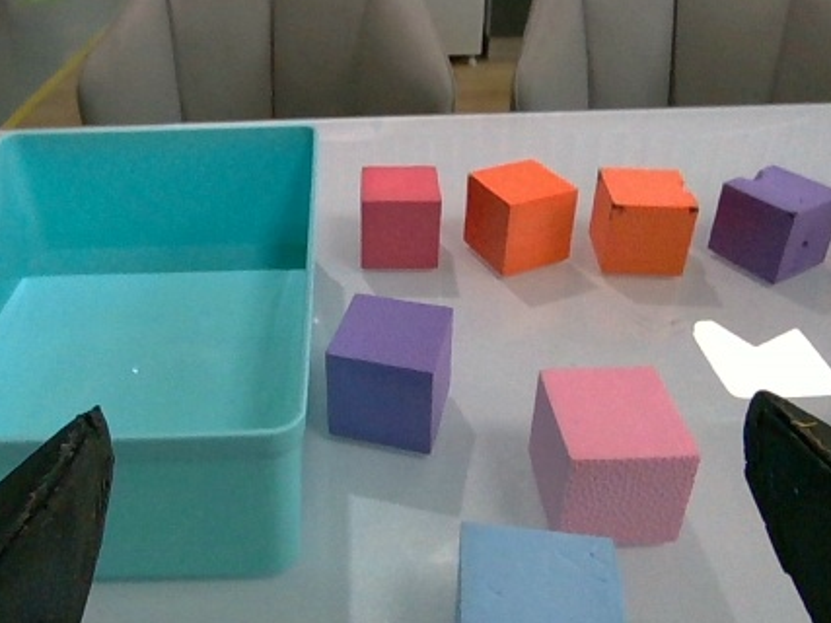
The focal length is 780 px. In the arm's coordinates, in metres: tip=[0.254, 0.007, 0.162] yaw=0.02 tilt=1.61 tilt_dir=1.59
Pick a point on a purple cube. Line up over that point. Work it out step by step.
Purple cube: pixel (390, 370)
Spot straight below the gripper: below the image
Offset right in the image ≈ 0.025 m
Offset up in the image ≈ 0.244 m
Image right, in the arm's axes = (cos(yaw), sin(yaw)) = (cos(0.02), sin(0.02)) = (1.000, 0.020)
Image up, in the arm's axes = (-sin(yaw), cos(yaw)) = (-0.020, 1.000)
Move = offset right * image right + offset up * image up = 0.025 * (1.000, 0.020) + 0.244 * (-0.020, 1.000) = (0.020, 0.244) m
Target = tip + move = (0.254, 0.007) + (0.020, 0.244) = (0.274, 0.251) m
Length of the move = sqrt(0.020^2 + 0.244^2) = 0.245 m
Already lined up (within 0.02 m)? 0.245 >= 0.02, so no
